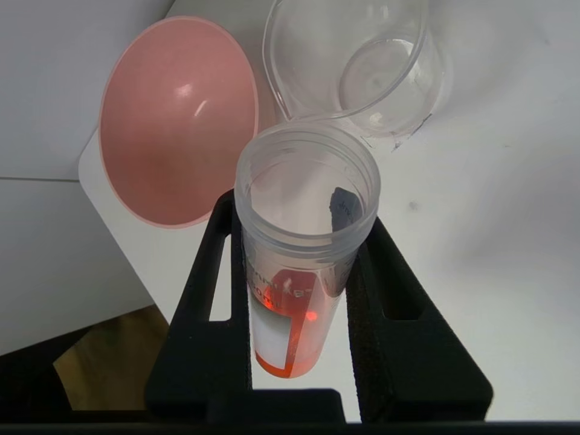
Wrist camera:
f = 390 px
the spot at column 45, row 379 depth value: 0.987 meters
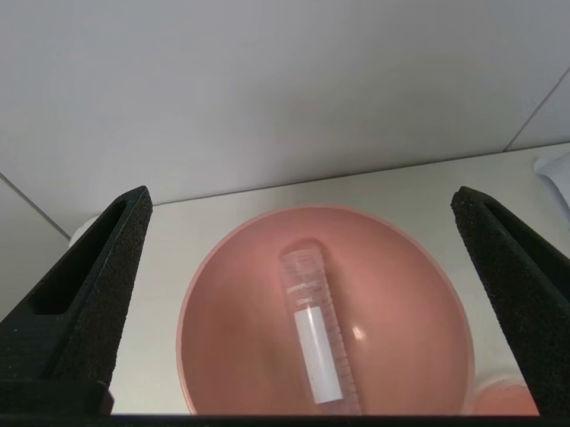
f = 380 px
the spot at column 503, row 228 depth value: 0.099 meters
